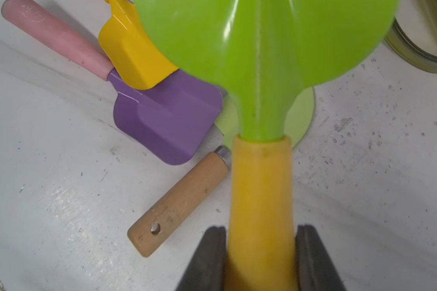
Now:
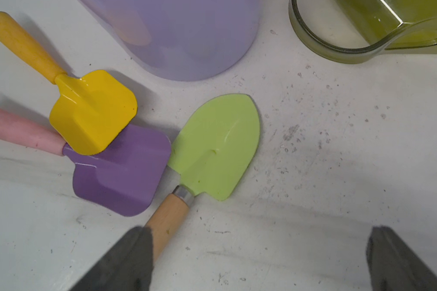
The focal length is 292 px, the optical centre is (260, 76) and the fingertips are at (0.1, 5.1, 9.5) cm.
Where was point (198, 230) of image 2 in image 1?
[231, 195]
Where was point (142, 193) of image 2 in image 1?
[185, 144]
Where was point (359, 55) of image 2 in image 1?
out of view
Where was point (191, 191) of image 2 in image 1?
[232, 155]
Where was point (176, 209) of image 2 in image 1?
[217, 170]
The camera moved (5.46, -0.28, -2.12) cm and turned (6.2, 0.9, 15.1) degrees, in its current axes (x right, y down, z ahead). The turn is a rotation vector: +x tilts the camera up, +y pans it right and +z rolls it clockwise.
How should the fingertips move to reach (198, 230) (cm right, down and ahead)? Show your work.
In image 1: (231, 195)
Lens distortion: small
Without the rotation = (231, 195) rotated by (-6.2, -0.9, -15.1) degrees = (263, 238)
Disparity in x = 263 - 198 = 65 px
Pixels from centre = 263 - 260 = 3 px
Depth = (focal length · move right - pixels from centre · move ahead) / disparity = (292 · 5.46 - 3 · (-2.12)) / 65 = (1594.32 - (-6.36)) / 65 = 1600.68 / 65 = 24.6 cm
Right of the camera ≈ -5.2 cm
Down from the camera ≈ 12.1 cm
From the fingertips = (right, down, depth) - fingertips = (-5.2, 12.1, 24.6) - (0.1, 5.1, 9.5) = (-5.3, 7.0, 15.1) cm
Would closing now pinch that exact spot? no
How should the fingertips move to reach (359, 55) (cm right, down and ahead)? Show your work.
In image 1: out of view, so can't triangulate
Depth by eye ≈ 27.6 cm
Right of the camera = (x - centre x) · depth / focal length = (359 - 260) · 27.6 / 292 = 9.4 cm
Down from the camera = (y - centre y) · depth / focal length = (55 - 76) · 27.6 / 292 = -2.0 cm
From the fingertips = (right, down, depth) - fingertips = (9.4, -2.0, 27.6) - (0.1, 5.1, 9.5) = (9.3, -7.1, 18.1) cm
Would closing now pinch that exact spot? no
